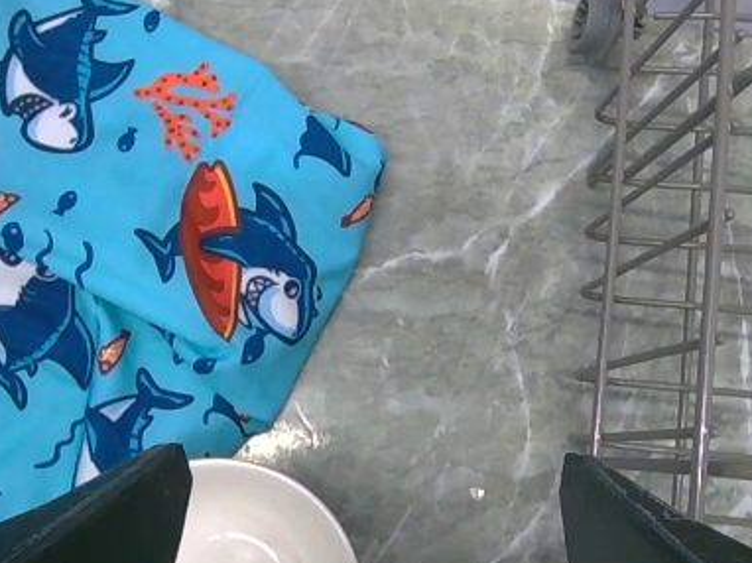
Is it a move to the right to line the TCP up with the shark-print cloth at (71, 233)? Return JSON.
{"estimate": false}

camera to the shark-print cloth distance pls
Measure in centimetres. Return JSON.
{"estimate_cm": 31.4}

